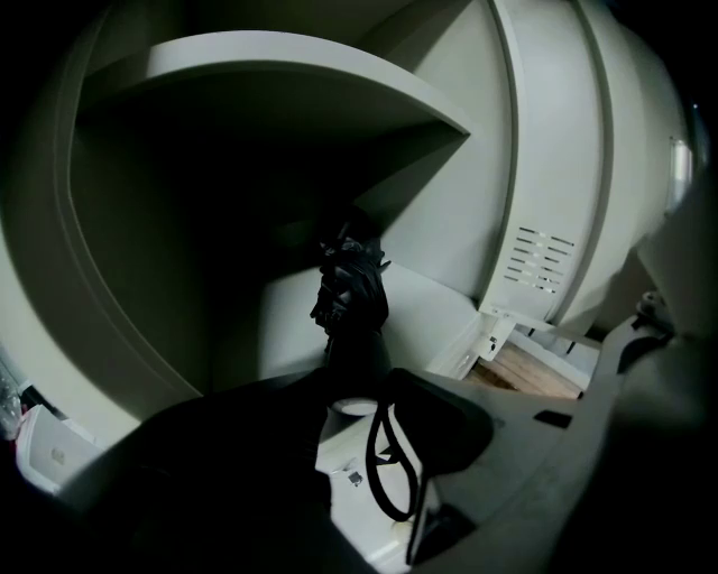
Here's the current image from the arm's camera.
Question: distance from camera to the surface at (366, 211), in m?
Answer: 0.317

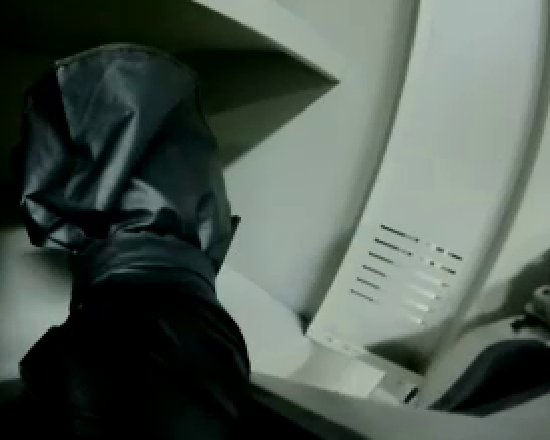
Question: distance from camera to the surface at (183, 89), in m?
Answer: 0.122

